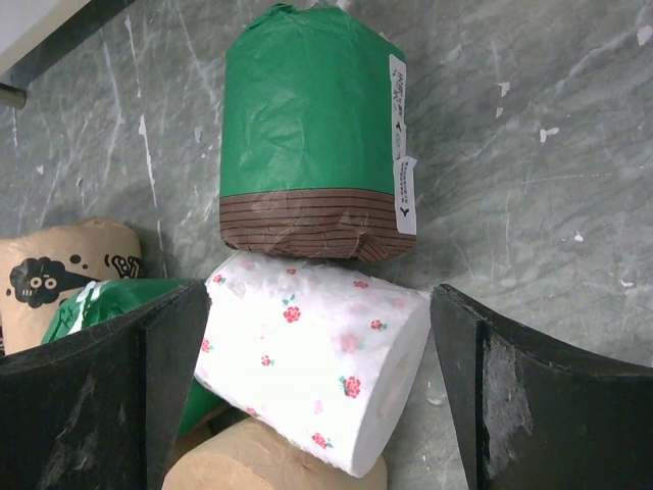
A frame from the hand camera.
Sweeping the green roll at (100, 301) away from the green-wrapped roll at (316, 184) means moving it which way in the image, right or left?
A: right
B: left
B
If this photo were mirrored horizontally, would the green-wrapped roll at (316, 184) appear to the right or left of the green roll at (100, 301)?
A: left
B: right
A
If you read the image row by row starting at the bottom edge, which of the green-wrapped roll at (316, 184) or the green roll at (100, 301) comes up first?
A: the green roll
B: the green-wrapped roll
A
